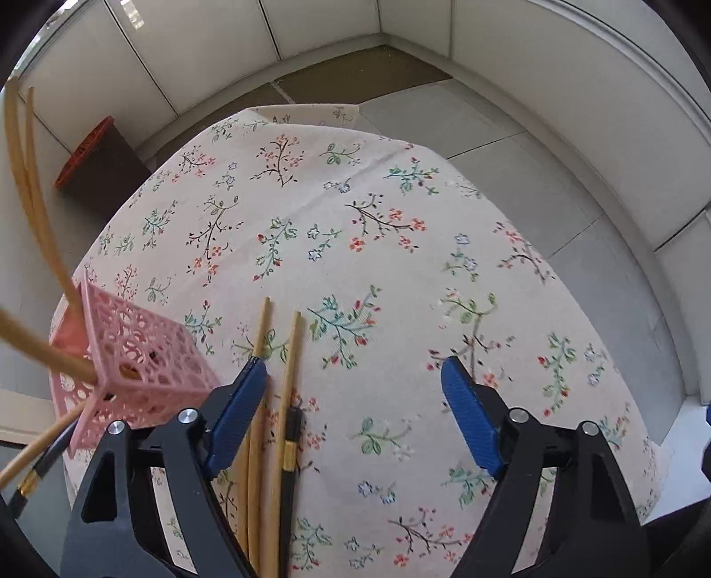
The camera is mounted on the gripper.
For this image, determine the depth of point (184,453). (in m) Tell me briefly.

Close to 0.052 metres.

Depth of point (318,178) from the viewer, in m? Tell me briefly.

Maybe 0.216 metres.

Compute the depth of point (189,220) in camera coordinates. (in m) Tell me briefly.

I'd estimate 0.215 metres.

